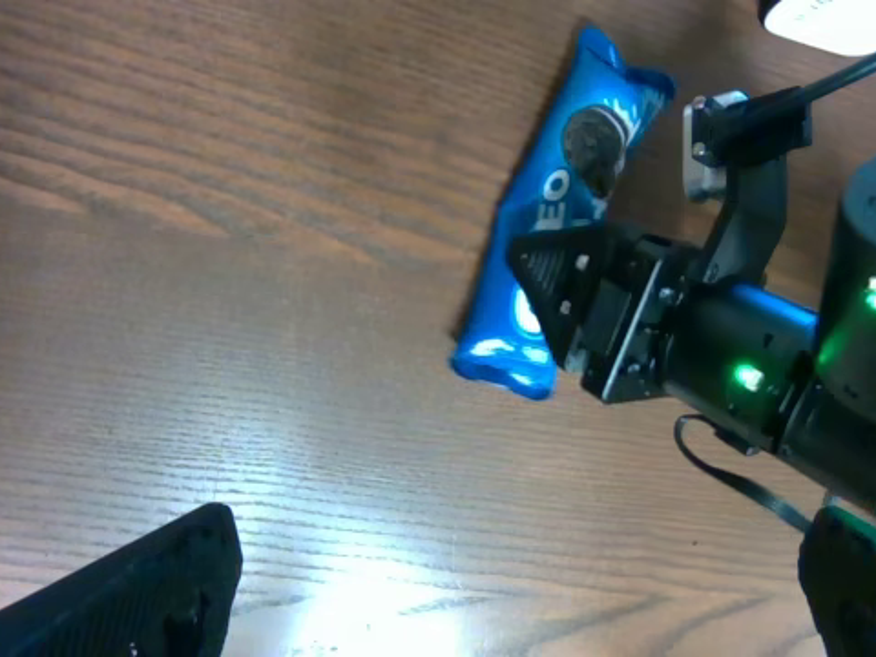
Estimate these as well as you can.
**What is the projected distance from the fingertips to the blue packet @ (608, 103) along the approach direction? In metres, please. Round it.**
about 0.26 m

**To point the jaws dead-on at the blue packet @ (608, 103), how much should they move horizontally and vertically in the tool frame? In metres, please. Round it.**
right 0.05 m and up 0.04 m

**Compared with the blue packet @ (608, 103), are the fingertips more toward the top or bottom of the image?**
bottom

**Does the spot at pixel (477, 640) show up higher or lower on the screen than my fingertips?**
lower

